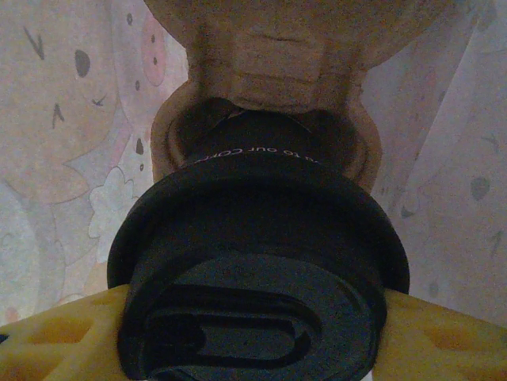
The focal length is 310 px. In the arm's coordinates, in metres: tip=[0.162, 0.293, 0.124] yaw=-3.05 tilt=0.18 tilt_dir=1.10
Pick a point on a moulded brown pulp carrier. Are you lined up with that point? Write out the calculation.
Moulded brown pulp carrier: pixel (261, 48)
Spot straight below the gripper: (256, 302)
Error right in the picture ~ -0.005 m
Error up in the picture ~ 0.058 m
Picture right, in the arm's axes = (cos(yaw), sin(yaw)) = (cos(-3.05), sin(-3.05)) = (-0.996, -0.091)
Picture up, in the arm's axes = (-sin(yaw), cos(yaw)) = (0.091, -0.996)
Move = error right * picture right + error up * picture up = -0.005 * (-0.996, -0.091) + 0.058 * (0.091, -0.996) = (0.010, -0.057) m
Goal = tip + move = (0.162, 0.293) + (0.010, -0.057) = (0.172, 0.236) m
Length of the move = sqrt(0.010**2 + (-0.057)**2) = 0.058 m
Lined up (within 0.02 m)? 0.058 >= 0.02, so no
